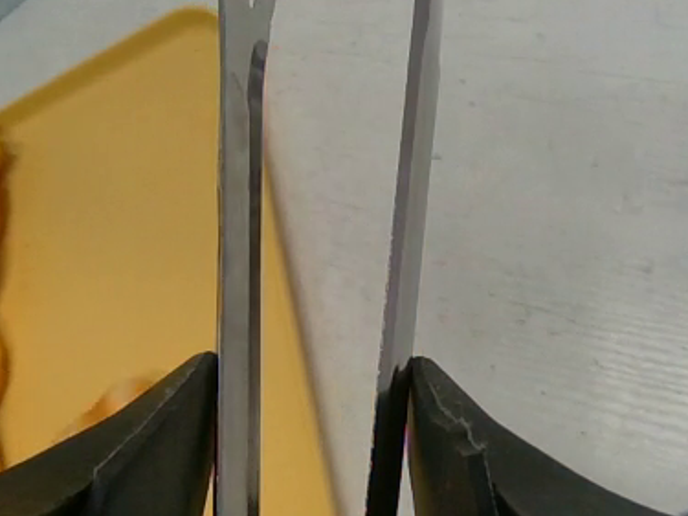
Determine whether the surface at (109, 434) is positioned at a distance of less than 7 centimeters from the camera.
no
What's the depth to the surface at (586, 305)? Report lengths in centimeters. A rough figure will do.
26
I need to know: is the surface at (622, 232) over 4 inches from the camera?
yes
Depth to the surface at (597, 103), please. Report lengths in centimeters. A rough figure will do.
28
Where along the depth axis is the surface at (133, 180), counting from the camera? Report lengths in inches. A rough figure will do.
14
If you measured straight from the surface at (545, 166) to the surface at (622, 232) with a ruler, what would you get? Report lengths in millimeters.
40
